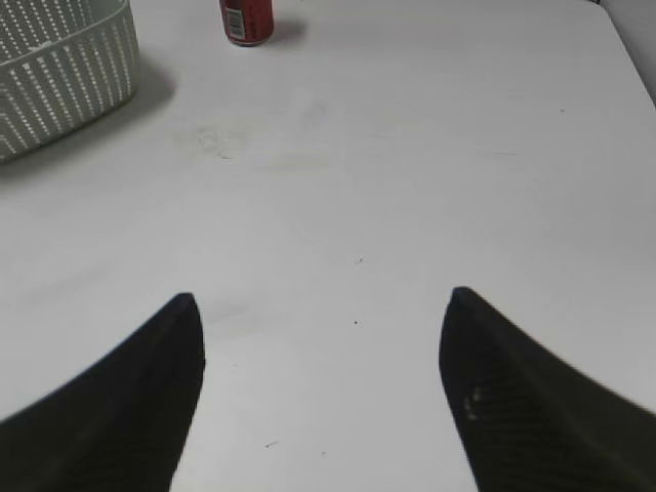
Operator: If the end effector should aim straight at the basket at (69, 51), what in-plane move is needed? Answer in centimetres.
Robot: Jog 20.6 cm to the left and 3.2 cm up.
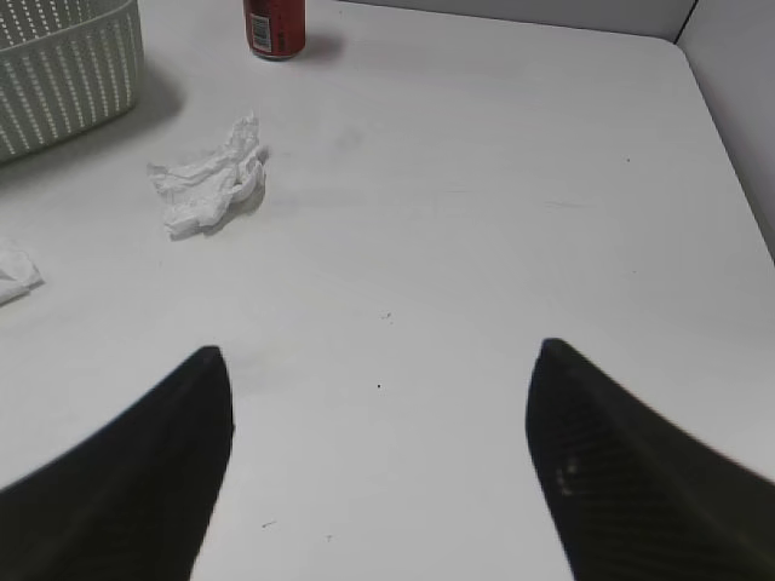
Operator: If the end effector should aim straight at the basket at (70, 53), what in-plane move is needed? Answer in centimetres.
Robot: Jog 21.7 cm to the left and 3.6 cm up.
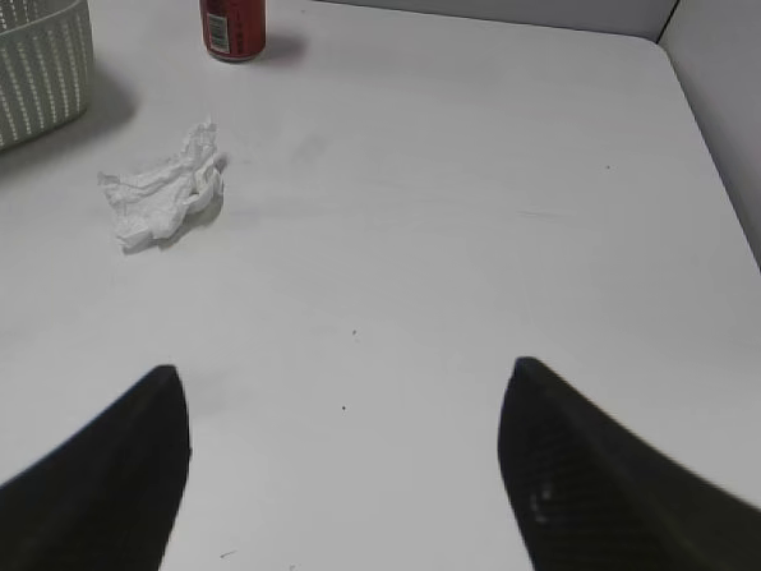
Operator: If the end effector should aim straight at the basket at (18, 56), what in-plane move is needed? Answer in centimetres.
Robot: Jog 21.7 cm to the left and 3.6 cm up.
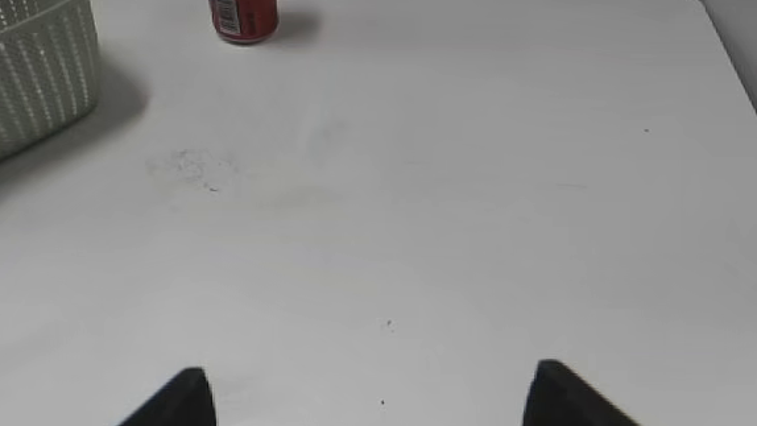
Operator: If the end effector should aim straight at the basket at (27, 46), what in-plane move is needed? Answer in centimetres.
Robot: Jog 21.7 cm to the left and 3.8 cm up.
